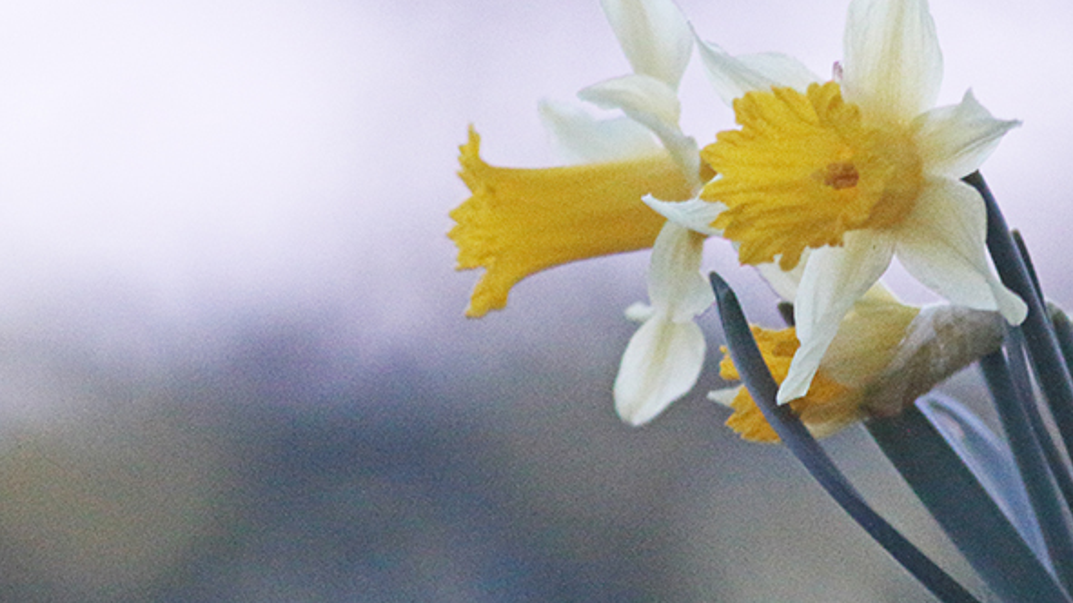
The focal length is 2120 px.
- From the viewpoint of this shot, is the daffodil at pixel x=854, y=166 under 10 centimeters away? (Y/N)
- N.
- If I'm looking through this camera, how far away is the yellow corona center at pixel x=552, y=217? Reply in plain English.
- Looks like 29.9 centimeters.
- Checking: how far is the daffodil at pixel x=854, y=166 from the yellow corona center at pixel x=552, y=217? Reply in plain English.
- Roughly 5.0 centimeters.
